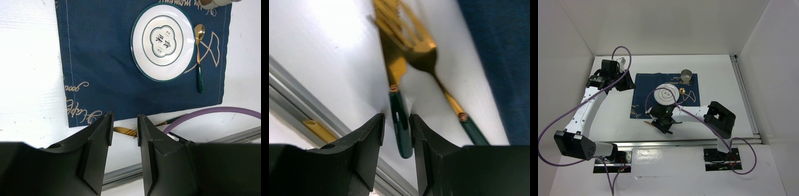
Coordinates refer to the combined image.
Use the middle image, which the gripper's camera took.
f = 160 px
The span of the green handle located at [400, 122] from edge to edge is 13 millimeters.
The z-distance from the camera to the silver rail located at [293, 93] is 145 millimeters.
